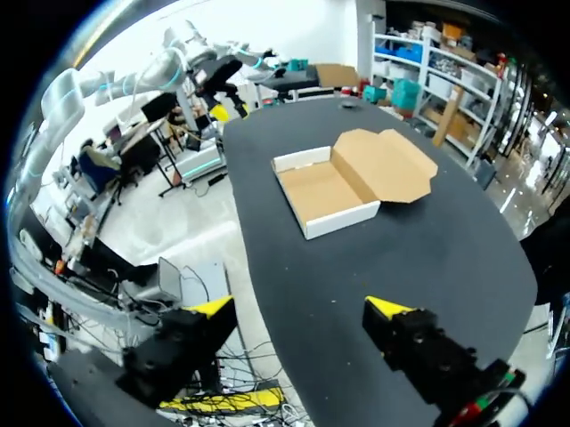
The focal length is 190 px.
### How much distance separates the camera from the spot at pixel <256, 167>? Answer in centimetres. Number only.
45.2

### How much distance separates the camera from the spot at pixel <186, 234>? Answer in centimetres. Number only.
131.2

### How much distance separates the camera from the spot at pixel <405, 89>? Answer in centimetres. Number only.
171.2

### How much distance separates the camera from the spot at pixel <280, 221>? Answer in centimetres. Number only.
34.8

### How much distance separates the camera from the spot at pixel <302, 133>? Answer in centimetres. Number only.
53.7

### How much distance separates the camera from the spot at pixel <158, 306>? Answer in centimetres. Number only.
78.9

